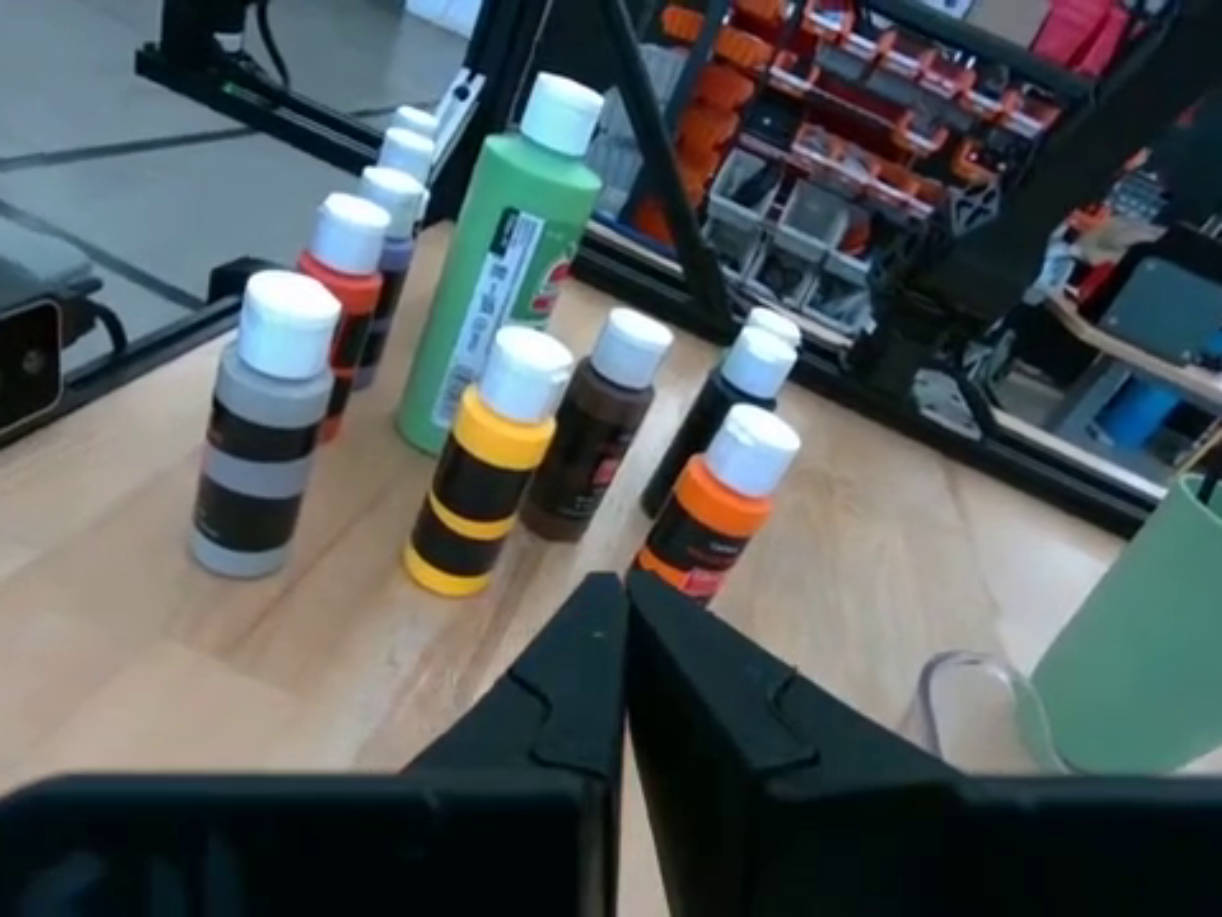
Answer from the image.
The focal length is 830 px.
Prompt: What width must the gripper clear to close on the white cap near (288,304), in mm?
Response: Approx. 26mm.

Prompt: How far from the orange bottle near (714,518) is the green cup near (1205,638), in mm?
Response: Approx. 197mm.

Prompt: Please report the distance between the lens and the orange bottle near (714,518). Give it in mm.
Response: Approx. 285mm.

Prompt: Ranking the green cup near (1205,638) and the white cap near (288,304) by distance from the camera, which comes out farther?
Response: The green cup.

